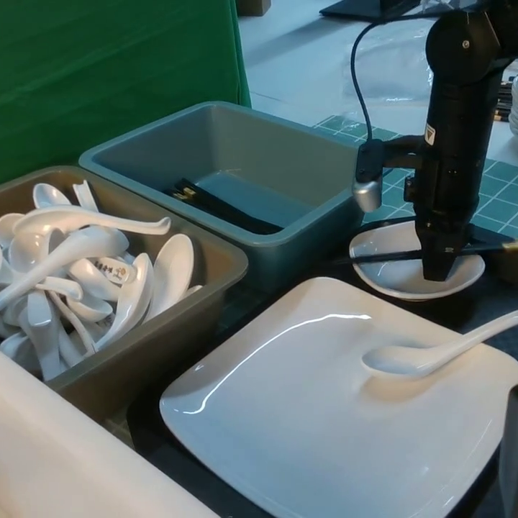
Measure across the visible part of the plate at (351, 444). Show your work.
True size ~ 24.1 cm
Edges: (209, 355), (477, 473)
Size in pixels = sqrt((477 - 209)**2 + (473 - 355)**2) = 293 px
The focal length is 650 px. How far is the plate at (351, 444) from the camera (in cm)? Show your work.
Distance = focal length * true size / size in pixels = 650 * 24.1 / 293 = 53.5 cm
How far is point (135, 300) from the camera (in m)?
0.570
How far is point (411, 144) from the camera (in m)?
0.591
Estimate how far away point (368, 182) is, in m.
0.586
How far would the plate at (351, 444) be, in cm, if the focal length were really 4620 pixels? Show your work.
Distance = focal length * true size / size in pixels = 4620 * 24.1 / 293 = 380.0 cm
